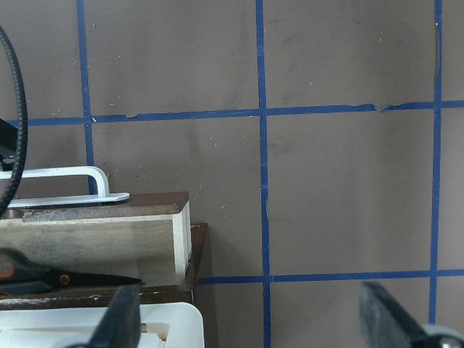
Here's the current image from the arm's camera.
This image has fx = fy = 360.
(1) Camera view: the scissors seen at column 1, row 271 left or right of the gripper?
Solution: left
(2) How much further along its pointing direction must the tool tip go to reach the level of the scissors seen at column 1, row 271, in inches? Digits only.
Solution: 8.6
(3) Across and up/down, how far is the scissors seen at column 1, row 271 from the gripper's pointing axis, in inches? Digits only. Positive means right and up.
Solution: [-9.9, -3.3]
